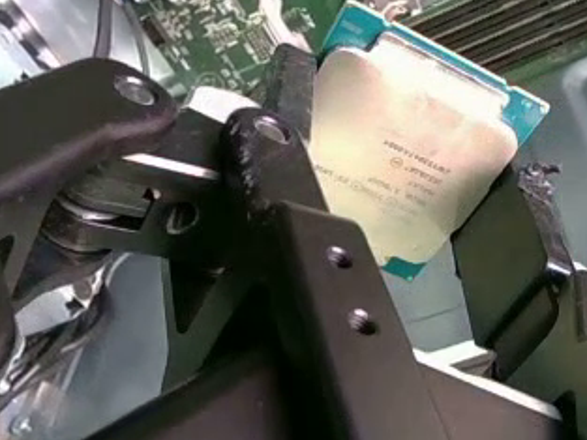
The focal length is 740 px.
Where along the depth axis is pixel (96,122), counting from the camera?
Answer: 9.4 centimetres.
From this vantage point, how far off is pixel (312,304)?
Answer: 7.8 centimetres.
I'd like the distance from the camera to pixel (295,274).
Answer: 8.2 centimetres.
